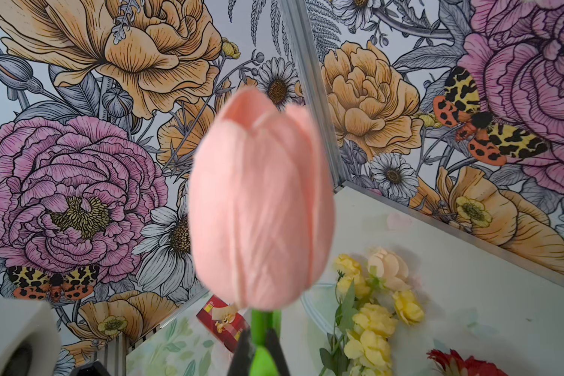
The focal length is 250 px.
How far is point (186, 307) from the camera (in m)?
0.657
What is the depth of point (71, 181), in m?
0.478
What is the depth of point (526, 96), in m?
0.309
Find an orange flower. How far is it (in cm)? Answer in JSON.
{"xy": [372, 98], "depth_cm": 50.9}
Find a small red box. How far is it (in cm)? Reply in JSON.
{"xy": [227, 328], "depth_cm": 47.8}
